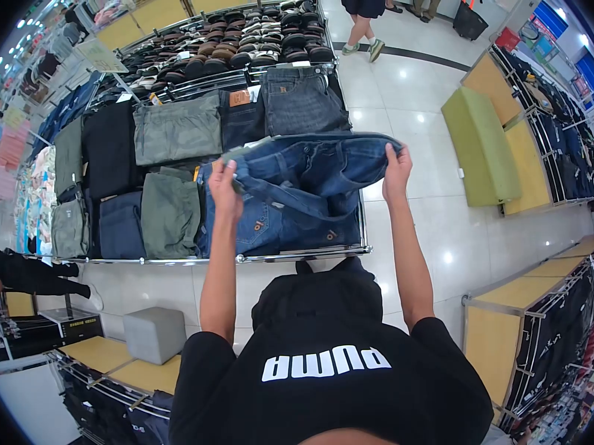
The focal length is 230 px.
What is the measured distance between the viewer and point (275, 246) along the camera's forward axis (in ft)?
2.250

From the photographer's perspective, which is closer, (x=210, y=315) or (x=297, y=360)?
(x=297, y=360)

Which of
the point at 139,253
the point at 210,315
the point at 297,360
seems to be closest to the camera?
the point at 297,360

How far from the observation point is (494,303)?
0.983m

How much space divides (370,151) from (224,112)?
1.896ft

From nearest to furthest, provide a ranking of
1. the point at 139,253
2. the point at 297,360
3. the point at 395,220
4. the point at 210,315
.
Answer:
the point at 297,360
the point at 210,315
the point at 395,220
the point at 139,253

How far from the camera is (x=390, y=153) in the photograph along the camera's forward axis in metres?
0.437

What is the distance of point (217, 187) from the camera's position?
413mm

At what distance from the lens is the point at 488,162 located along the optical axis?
3.888 ft

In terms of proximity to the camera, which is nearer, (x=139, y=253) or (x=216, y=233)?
(x=216, y=233)

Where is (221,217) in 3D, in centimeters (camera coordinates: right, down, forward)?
(-14.4, -0.9, 41.9)

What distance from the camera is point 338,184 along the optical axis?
49.9 cm

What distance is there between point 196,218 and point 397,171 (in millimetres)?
618

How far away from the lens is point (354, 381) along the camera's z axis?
23.0cm

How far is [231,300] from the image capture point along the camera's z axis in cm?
42.3

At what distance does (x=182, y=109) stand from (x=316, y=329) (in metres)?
0.799

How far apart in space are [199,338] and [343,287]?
1.178ft

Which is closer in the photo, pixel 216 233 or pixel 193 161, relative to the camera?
pixel 216 233

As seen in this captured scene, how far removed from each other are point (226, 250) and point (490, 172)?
1765 mm

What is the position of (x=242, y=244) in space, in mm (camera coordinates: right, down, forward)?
(-167, 68, 680)

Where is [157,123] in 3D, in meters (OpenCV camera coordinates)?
(-0.522, -0.368, 0.672)

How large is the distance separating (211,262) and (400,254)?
379 mm

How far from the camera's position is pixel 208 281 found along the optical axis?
40.9cm
